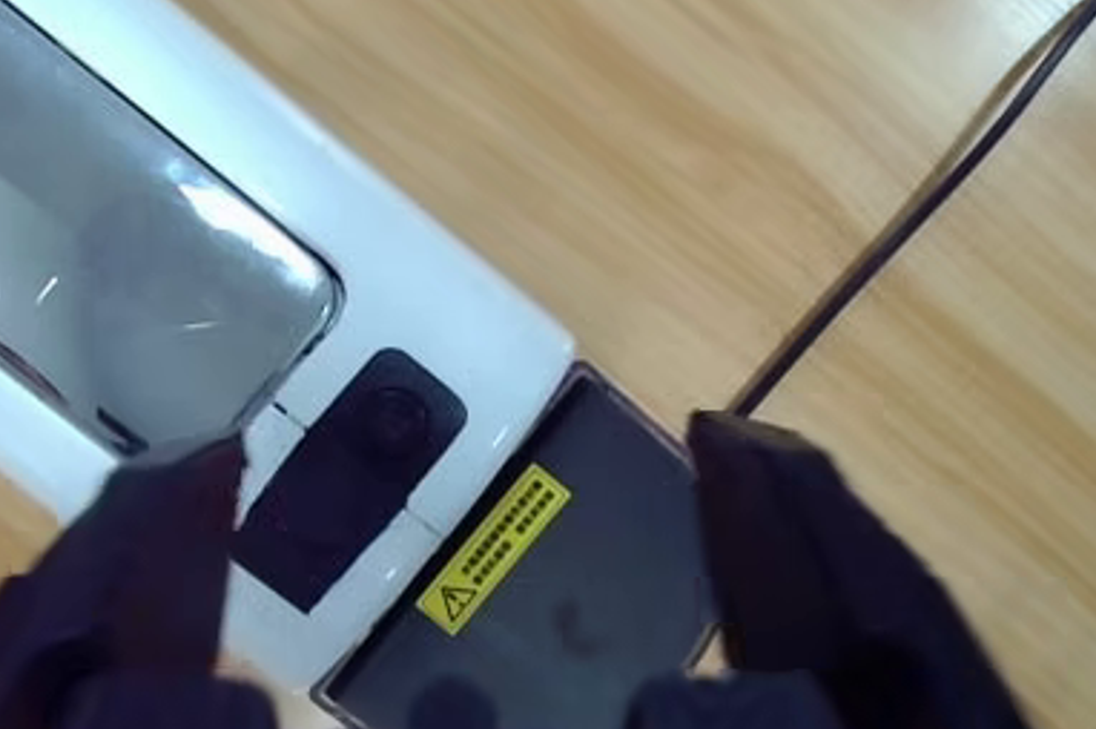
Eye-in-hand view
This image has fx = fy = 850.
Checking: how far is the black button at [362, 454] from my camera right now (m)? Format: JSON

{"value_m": 0.151}

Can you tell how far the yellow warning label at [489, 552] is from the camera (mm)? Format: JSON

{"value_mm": 204}

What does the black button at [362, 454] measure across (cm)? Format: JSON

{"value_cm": 2.1}

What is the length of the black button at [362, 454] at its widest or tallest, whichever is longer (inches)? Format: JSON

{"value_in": 1.9}

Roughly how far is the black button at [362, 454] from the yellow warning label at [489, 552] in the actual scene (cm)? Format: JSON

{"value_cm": 6.3}

